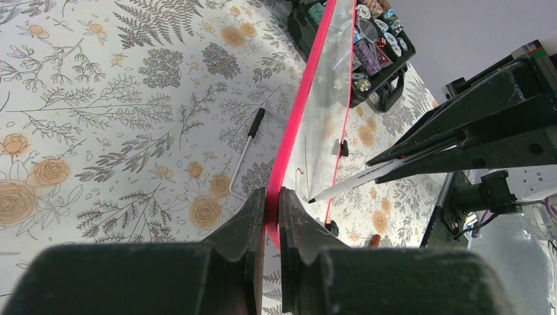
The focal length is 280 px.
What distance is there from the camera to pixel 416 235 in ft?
1.86

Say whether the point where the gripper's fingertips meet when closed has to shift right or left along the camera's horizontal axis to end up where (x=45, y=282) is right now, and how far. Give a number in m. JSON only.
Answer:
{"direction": "left", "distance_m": 0.024}

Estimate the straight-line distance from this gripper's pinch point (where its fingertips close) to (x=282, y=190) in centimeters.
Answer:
1.7

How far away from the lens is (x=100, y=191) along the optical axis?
0.957 ft

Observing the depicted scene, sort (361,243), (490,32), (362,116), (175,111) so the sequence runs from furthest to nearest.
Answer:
(490,32), (362,116), (361,243), (175,111)

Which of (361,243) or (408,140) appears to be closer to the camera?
(408,140)

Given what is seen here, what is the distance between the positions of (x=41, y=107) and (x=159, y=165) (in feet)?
0.42

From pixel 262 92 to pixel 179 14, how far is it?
0.17 meters

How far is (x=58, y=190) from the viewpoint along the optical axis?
0.27m

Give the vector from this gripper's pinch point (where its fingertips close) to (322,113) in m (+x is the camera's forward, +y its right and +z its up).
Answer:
(0.075, 0.036, 0.056)

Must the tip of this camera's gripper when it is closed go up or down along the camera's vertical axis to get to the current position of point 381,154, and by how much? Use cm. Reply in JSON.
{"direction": "up", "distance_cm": 2.4}

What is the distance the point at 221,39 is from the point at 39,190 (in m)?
0.31

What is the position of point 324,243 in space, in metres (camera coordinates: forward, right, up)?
(0.077, 0.012, -0.022)

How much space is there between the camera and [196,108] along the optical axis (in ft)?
1.25

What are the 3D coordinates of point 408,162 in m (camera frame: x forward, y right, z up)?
(0.221, 0.101, -0.002)

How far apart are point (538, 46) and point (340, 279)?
0.663 ft

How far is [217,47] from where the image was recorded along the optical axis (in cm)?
43.5

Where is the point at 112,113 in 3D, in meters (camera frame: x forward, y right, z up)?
(0.322, -0.192, 0.054)

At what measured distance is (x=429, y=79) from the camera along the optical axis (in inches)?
33.62

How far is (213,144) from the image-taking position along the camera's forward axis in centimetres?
38.0

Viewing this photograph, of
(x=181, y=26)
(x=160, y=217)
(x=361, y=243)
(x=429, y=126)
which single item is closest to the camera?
(x=429, y=126)

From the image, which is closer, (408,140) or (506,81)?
(506,81)

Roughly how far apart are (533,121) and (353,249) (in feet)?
0.64

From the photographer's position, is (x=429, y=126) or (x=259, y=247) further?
(x=429, y=126)

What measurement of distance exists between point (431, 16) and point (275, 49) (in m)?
0.52

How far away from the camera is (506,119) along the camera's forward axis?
178mm

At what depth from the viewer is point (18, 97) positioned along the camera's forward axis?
0.913 feet
